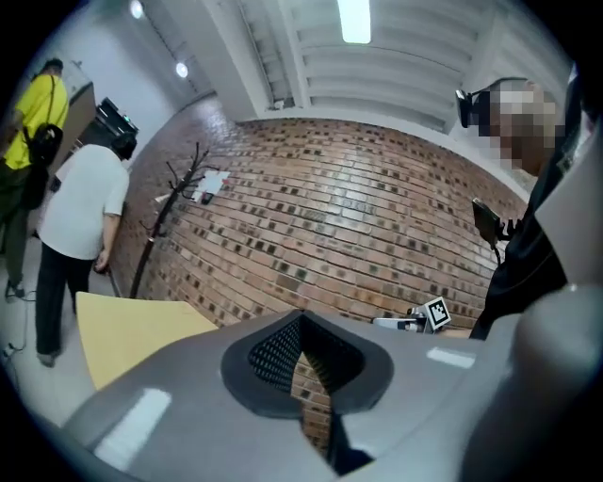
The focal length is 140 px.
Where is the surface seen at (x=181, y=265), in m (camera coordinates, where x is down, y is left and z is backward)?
(0.176, 0.813, -0.794)

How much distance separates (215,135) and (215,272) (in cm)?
165.0

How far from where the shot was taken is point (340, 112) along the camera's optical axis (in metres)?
1.044

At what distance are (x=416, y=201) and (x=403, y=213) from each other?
5.17 inches

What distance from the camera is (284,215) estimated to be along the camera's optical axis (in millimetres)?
774

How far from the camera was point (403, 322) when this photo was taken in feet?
0.834

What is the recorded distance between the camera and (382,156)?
0.797 m

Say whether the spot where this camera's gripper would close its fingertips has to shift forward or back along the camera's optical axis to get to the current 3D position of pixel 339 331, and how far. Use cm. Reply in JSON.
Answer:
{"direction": "back", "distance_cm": 3.9}

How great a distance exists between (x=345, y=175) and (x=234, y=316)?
3.295 ft

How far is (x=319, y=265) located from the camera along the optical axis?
657 mm

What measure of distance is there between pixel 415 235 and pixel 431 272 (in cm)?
20.0

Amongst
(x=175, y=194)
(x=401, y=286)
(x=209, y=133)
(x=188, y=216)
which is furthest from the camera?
(x=209, y=133)

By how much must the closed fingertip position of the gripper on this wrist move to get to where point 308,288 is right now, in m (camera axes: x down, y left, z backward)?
(0.169, -0.027, -0.521)

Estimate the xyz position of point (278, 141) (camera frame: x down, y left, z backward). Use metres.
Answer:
(-0.802, 0.182, -1.013)

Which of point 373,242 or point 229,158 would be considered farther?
point 229,158

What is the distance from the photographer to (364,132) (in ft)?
2.958

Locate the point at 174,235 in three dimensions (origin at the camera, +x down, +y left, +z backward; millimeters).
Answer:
(-34, 981, -894)

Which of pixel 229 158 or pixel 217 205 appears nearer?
pixel 217 205

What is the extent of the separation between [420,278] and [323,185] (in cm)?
70.8

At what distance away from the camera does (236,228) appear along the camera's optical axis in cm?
80.3

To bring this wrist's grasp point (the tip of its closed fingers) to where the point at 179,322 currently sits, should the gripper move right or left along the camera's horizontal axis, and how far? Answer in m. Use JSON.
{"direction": "left", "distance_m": 0.572}

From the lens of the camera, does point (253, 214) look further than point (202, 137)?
No

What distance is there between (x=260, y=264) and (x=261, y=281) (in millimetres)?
91

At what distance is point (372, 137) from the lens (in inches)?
34.20

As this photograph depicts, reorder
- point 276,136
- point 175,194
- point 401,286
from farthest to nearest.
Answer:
point 276,136 → point 175,194 → point 401,286

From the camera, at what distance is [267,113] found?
1.252m

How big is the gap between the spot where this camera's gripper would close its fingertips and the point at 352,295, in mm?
562
